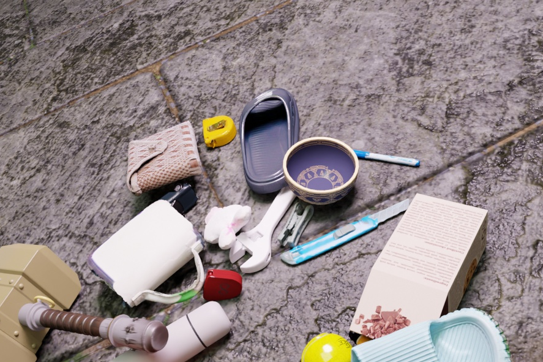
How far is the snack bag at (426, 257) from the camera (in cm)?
69.2
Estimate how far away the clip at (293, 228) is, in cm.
84.1
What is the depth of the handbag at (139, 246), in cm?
81.7
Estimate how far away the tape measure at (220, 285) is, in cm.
78.7
